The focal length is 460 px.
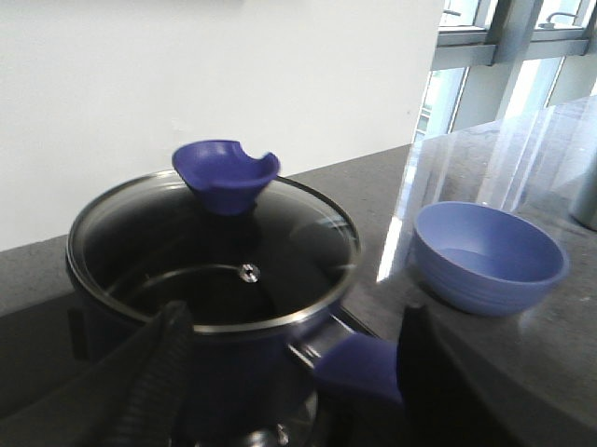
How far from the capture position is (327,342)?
229 millimetres

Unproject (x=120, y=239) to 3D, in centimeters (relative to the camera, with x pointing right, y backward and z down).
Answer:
(-10.4, -27.0, 2.0)

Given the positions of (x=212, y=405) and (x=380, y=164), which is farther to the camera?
(x=380, y=164)

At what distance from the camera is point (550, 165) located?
0.842 m

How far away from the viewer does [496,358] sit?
0.417 m

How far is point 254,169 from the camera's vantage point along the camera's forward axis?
0.270 m

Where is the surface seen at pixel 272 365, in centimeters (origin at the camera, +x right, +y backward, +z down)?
(-1.3, -23.1, 8.0)

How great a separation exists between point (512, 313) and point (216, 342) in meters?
0.316

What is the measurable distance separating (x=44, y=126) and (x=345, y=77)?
401 millimetres

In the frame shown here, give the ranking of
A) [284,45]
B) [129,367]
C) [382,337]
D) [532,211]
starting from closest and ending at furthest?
[129,367] < [382,337] < [284,45] < [532,211]

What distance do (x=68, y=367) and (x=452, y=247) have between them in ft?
1.287

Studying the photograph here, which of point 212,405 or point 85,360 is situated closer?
point 212,405

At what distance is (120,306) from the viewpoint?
0.726 ft

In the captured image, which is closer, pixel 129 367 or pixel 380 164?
pixel 129 367

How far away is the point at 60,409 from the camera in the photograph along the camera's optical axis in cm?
6.7

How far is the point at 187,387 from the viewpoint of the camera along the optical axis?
0.227m

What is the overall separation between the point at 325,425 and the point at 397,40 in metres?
0.574

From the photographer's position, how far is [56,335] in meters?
0.382

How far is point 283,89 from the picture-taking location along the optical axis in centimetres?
59.9

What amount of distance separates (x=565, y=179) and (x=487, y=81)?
91.7 cm

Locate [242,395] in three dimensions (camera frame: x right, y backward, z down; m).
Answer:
(-0.028, -0.235, 0.097)

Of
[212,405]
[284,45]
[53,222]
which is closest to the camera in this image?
[212,405]

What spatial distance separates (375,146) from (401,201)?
169mm
